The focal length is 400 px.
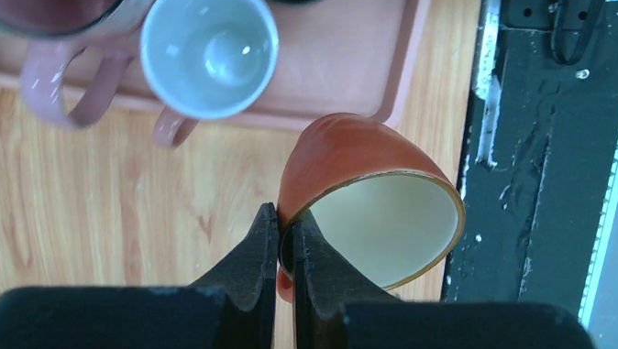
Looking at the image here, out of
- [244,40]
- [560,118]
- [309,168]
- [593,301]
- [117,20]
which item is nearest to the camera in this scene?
[309,168]

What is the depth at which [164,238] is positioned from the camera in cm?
32.6

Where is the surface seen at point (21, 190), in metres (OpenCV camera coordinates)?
(-0.235, 0.014, 0.310)

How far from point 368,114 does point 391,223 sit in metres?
0.152

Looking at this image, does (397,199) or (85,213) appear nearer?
(397,199)

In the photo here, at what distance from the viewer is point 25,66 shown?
169 mm

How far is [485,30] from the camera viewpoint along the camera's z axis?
298 mm

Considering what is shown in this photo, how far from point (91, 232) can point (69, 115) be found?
0.546 ft

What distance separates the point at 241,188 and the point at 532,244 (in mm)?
245

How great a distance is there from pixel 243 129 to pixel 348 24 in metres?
0.110

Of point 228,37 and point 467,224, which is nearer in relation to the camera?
point 228,37

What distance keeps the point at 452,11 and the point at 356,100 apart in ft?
0.322

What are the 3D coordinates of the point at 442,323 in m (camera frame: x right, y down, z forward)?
(0.011, 0.013, 0.034)

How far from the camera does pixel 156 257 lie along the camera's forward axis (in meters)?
0.330

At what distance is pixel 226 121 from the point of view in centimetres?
30.6

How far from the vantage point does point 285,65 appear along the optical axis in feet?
0.930

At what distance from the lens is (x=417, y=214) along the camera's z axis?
151mm

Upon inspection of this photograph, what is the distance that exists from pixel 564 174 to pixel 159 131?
30.7cm

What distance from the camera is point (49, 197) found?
31.3cm

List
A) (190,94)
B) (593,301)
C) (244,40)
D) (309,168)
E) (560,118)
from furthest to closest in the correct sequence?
(593,301)
(560,118)
(244,40)
(190,94)
(309,168)

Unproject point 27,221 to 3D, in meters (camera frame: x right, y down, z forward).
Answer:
(-0.234, 0.039, 0.317)

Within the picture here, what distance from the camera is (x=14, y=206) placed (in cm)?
31.3

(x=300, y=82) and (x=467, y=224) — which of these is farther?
(x=467, y=224)
